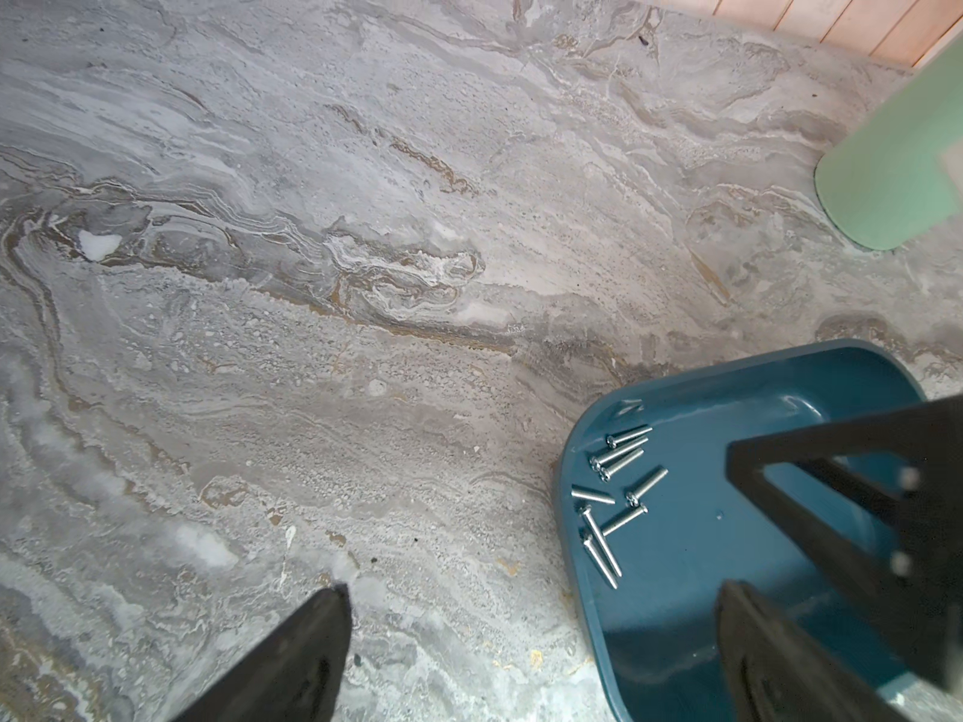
lateral correction for the long screw seen at 597,532: Right 1.5 in
approach-axis distance from fingertips to the long screw seen at 597,532: 4.5 in
